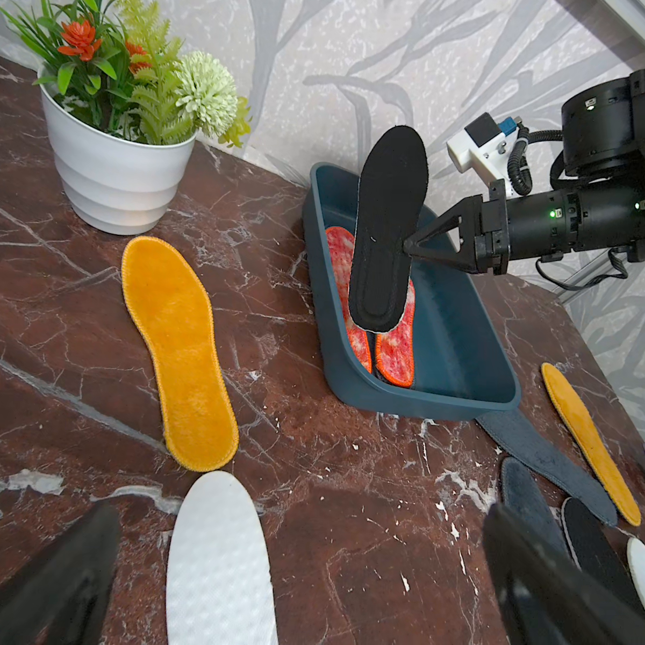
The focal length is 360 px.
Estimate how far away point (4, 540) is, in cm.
21.7
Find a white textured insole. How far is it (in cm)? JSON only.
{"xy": [217, 563], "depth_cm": 25.5}
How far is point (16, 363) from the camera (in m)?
0.272
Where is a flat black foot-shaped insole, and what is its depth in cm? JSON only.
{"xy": [384, 223], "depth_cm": 38.0}
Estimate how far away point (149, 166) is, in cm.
31.6
